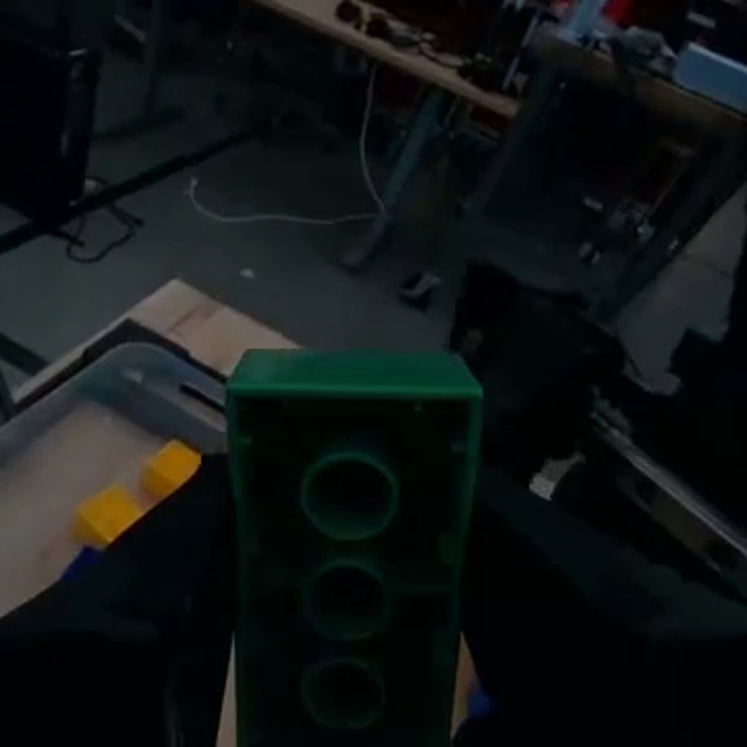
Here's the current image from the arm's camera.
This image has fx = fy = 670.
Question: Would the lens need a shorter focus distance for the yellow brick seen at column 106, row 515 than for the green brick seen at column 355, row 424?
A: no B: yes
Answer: A

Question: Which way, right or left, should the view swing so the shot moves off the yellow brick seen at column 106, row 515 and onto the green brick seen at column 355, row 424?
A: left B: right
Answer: B

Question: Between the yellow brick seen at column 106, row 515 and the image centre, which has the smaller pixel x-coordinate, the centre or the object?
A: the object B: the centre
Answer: A

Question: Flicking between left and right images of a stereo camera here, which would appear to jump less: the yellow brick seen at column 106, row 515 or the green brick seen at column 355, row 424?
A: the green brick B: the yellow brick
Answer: B

